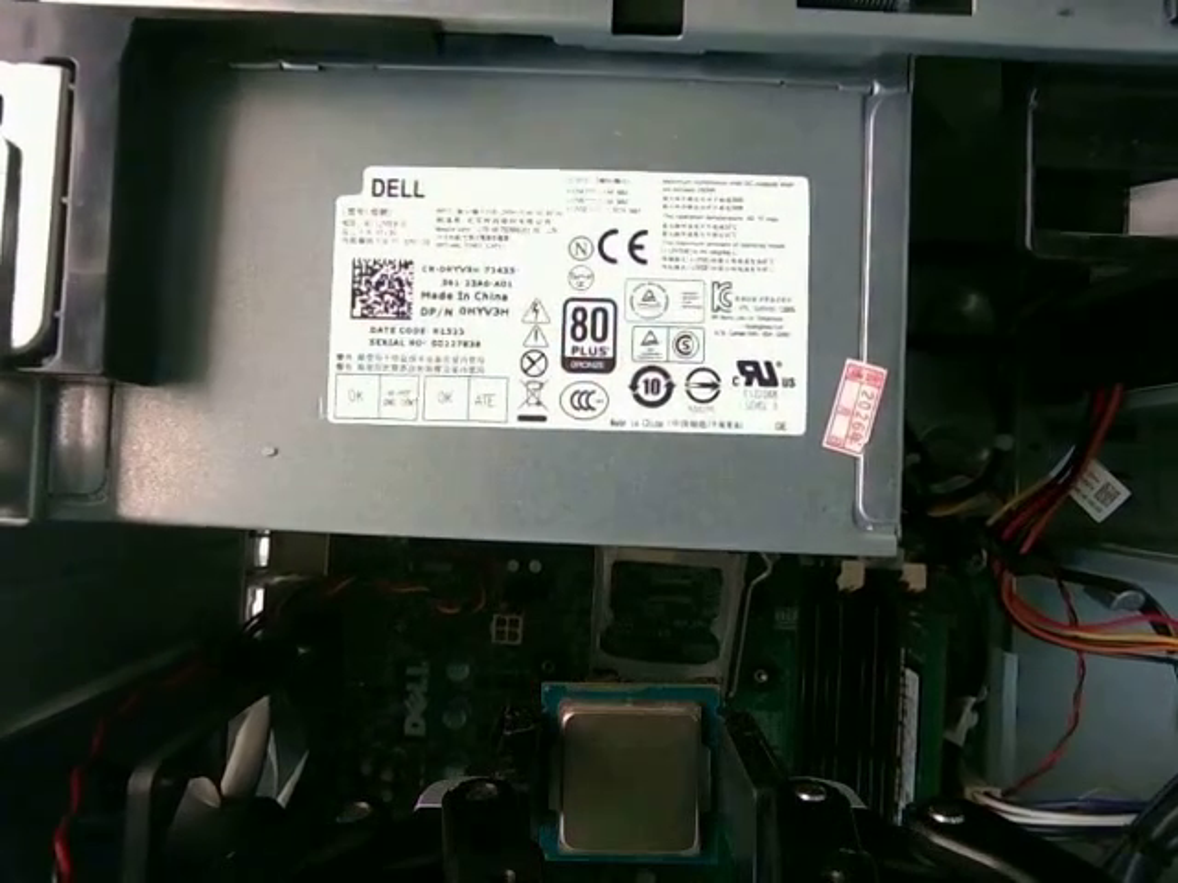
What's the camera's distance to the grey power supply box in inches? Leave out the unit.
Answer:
4.7
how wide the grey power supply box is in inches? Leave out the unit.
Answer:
3.1
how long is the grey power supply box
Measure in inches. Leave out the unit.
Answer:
4.8
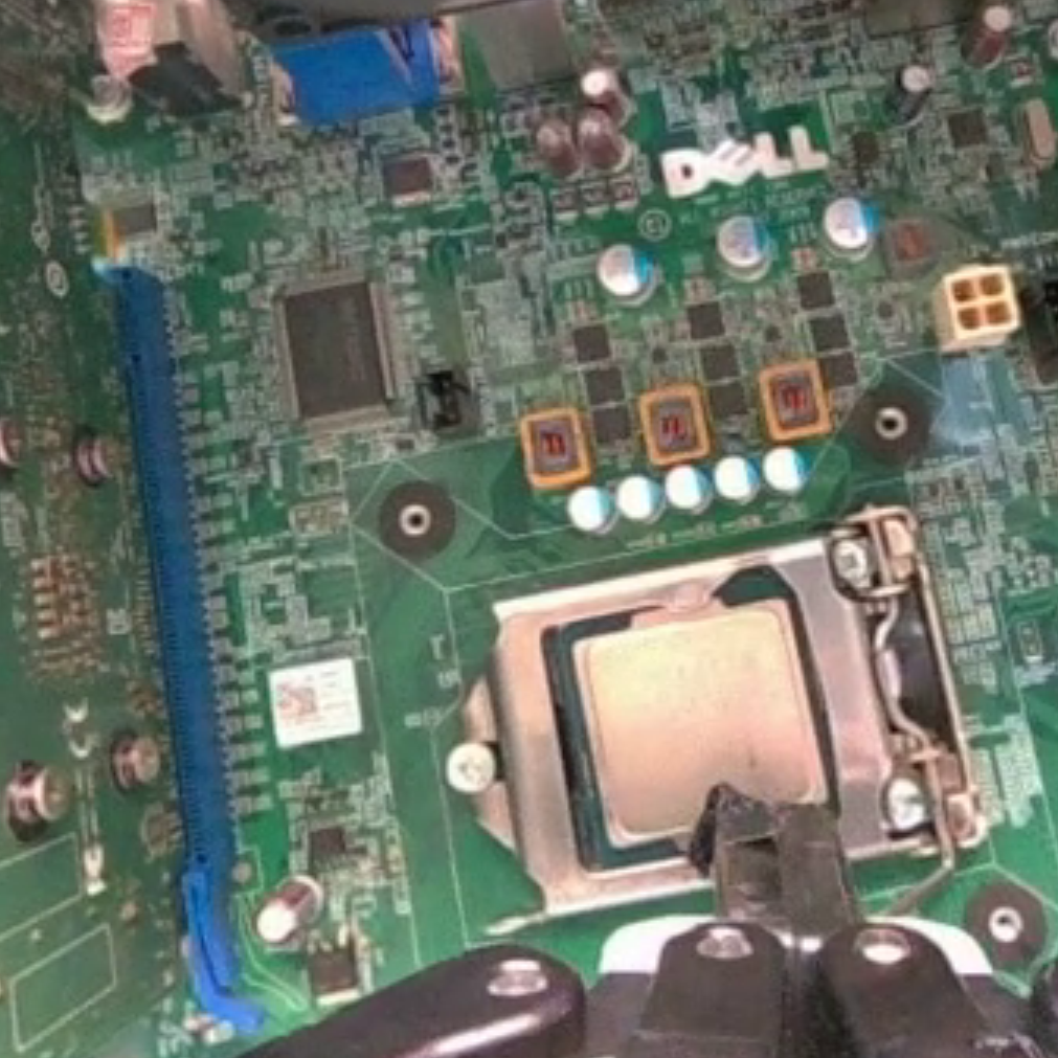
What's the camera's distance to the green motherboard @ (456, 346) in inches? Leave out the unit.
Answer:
7.8
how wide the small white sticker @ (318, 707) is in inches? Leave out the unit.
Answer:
0.5
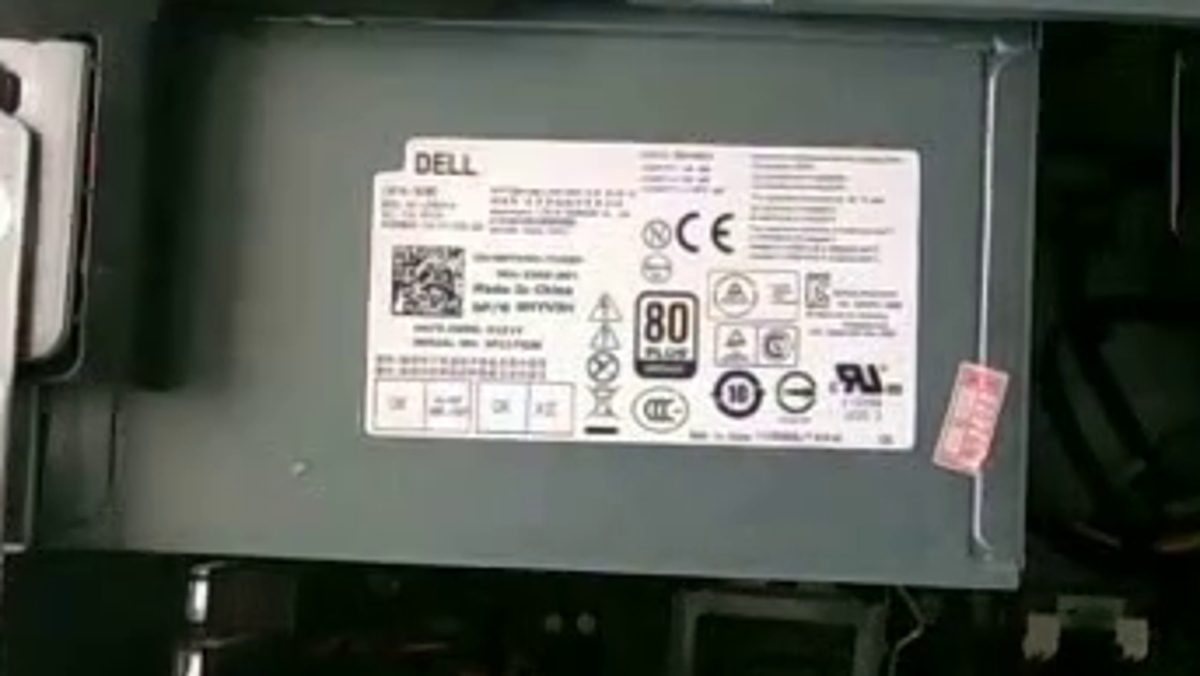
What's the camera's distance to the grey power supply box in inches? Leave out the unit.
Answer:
7.7
